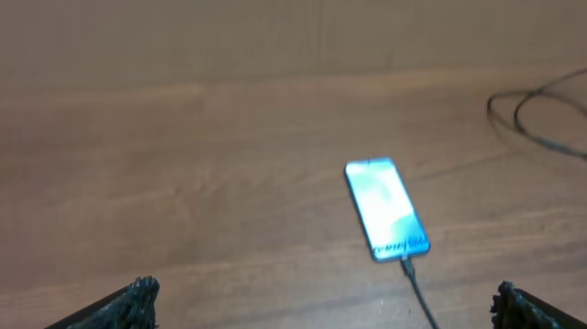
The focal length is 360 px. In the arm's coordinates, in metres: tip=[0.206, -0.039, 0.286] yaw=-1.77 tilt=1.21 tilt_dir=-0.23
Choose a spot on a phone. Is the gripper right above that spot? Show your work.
Phone: pixel (395, 232)
Spot straight below the gripper: below the picture
Gap right in the picture ≈ 0.108 m
Gap up in the picture ≈ 0.217 m
Picture right, in the arm's axes = (cos(yaw), sin(yaw)) = (cos(-1.77), sin(-1.77)) = (-0.198, -0.980)
Picture up, in the arm's axes = (-sin(yaw), cos(yaw)) = (0.980, -0.198)
Move = gap right · picture right + gap up · picture up = 0.108 · (-0.198, -0.980) + 0.217 · (0.980, -0.198) = (0.191, -0.149) m
Target = tip + move = (0.206, -0.039) + (0.191, -0.149) = (0.397, -0.188) m
Distance to move = √(0.191² + (-0.149)²) = 0.242 m
Lined up (within 0.02 m)? 0.242 ≥ 0.02, so no
